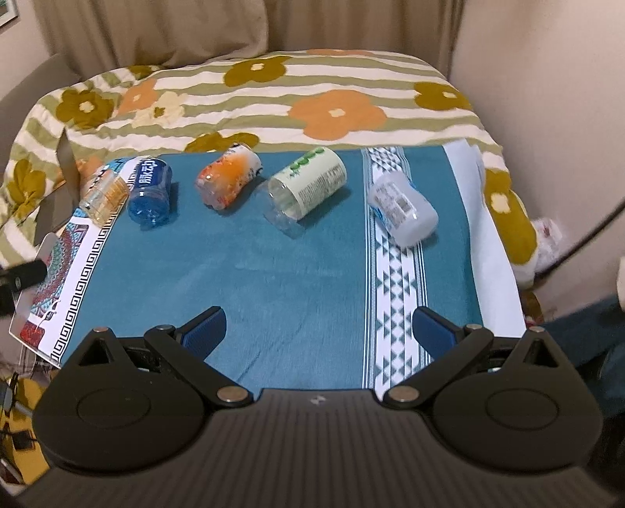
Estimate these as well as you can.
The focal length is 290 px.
How far back from the spot at pixel (402, 206) is the spot at pixel (351, 208) along the optical axis, in m?

0.074 m

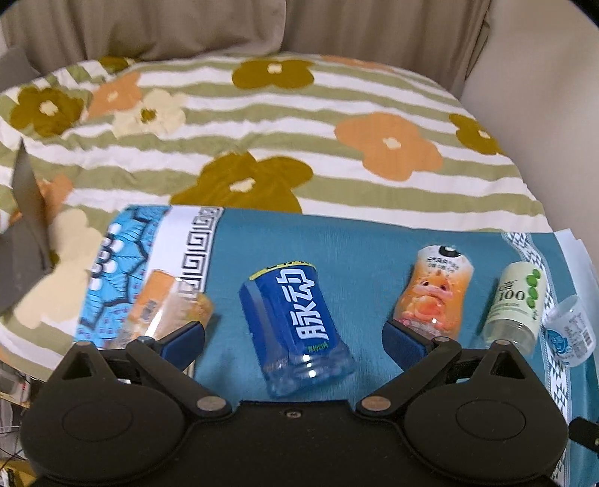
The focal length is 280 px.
How far back from the spot at pixel (369, 209) is the spot at pixel (334, 23) along the optical axis, in m?

0.310 m

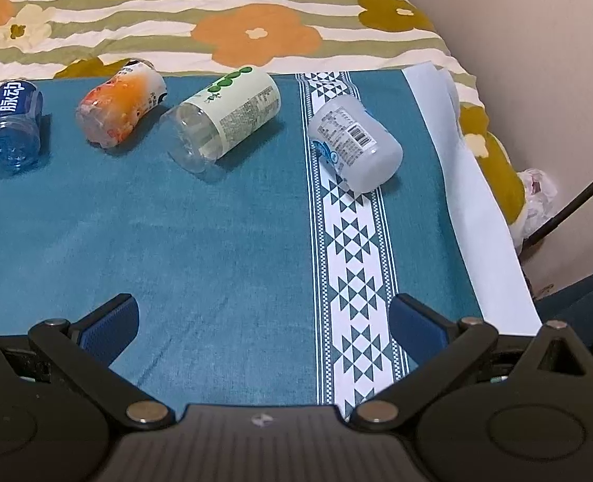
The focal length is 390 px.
How far back from the spot at pixel (364, 157) is the spot at pixel (68, 18) along the optical axis, in m?

0.481 m

